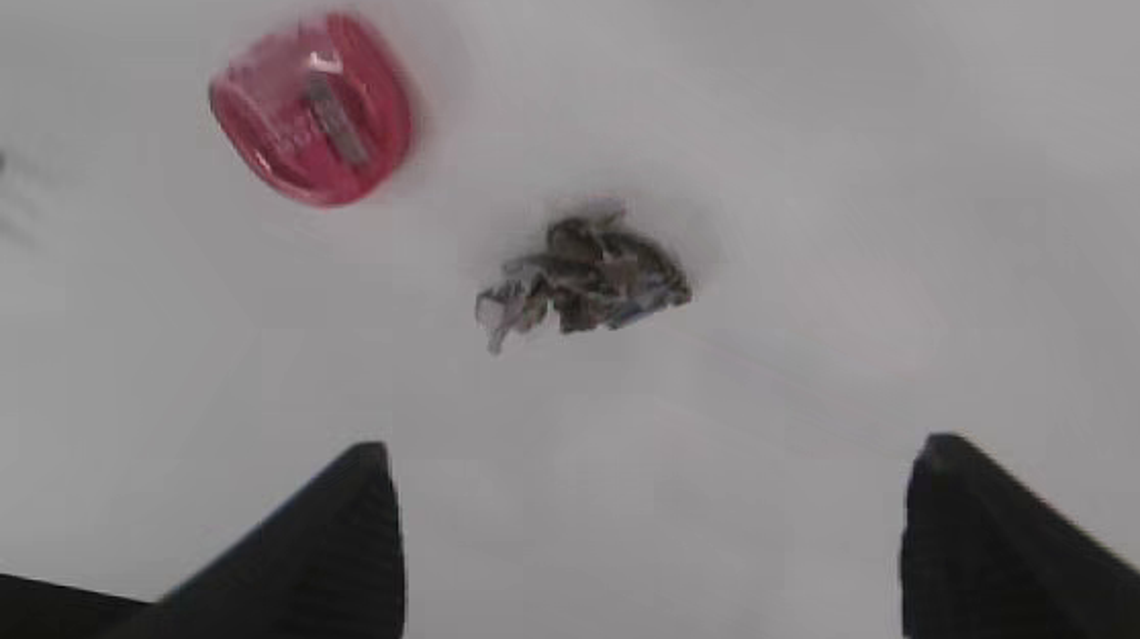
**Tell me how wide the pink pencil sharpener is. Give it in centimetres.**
About 3.8 cm

